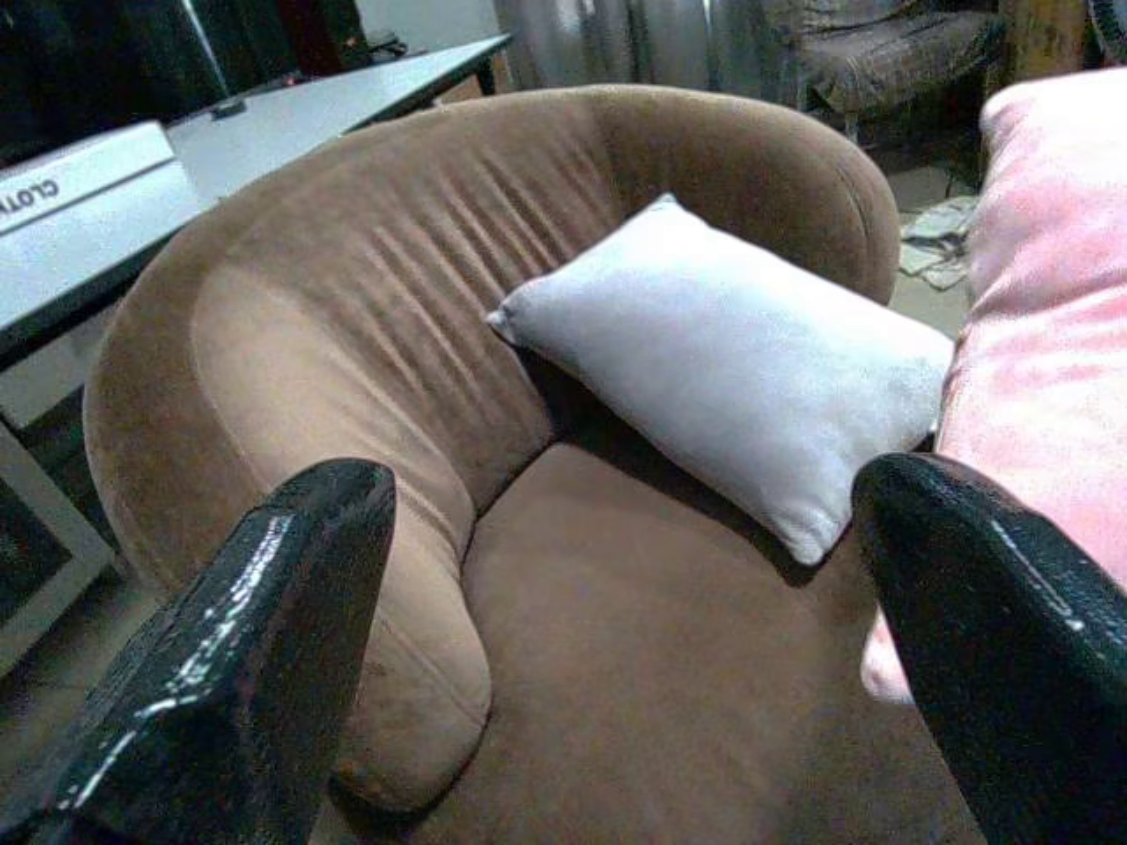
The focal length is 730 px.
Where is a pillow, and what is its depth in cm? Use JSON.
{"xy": [758, 370], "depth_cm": 60.0}
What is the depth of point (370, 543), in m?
0.094
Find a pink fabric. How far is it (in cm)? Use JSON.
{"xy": [1034, 391], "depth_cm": 26.9}
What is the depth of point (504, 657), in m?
0.609
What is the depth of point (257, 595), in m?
0.065
